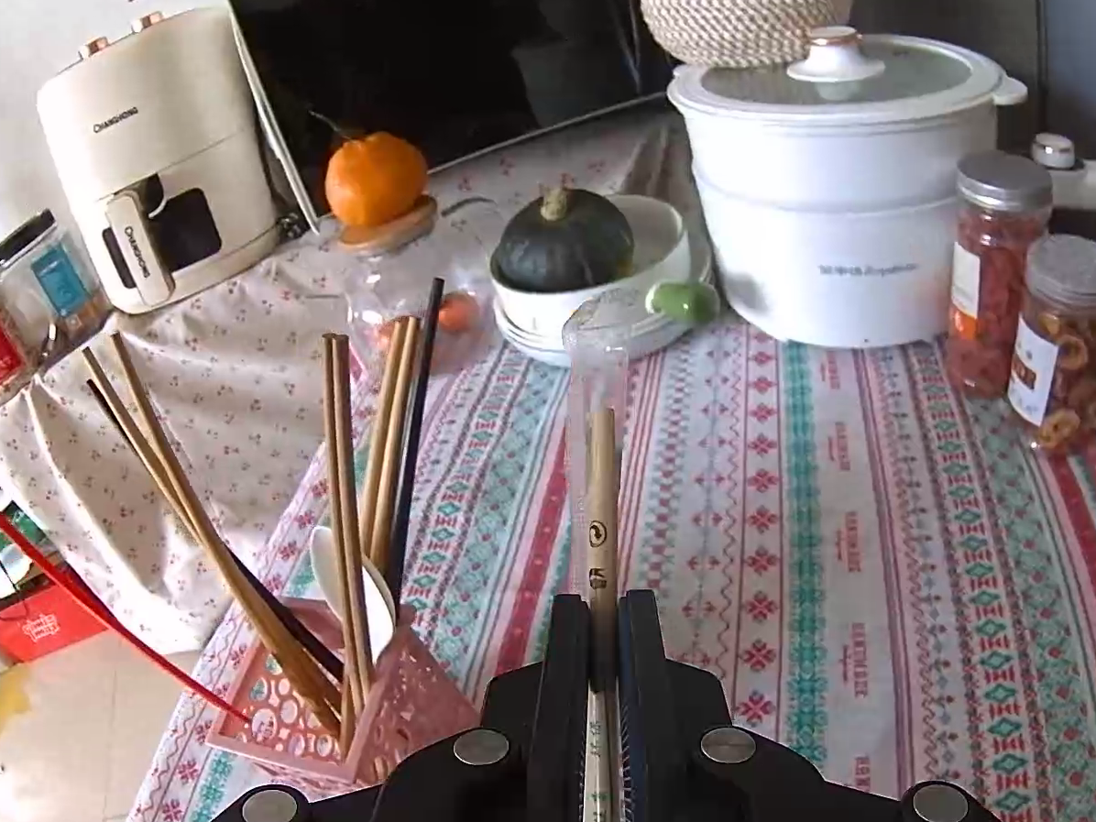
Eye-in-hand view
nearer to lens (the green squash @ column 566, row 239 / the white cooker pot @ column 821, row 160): white cooker pot
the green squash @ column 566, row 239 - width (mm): 98
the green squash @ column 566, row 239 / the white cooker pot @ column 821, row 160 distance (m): 0.189
